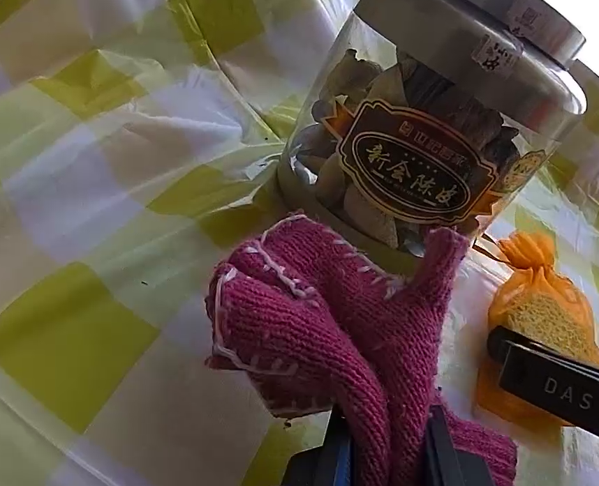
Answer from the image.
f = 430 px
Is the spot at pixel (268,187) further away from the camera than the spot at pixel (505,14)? yep
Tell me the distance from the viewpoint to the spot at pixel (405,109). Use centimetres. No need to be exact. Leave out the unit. 18
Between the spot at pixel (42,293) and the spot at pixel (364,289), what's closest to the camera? spot at pixel (364,289)
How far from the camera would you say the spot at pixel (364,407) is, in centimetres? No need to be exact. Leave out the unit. 9
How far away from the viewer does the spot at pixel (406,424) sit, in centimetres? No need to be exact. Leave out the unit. 9
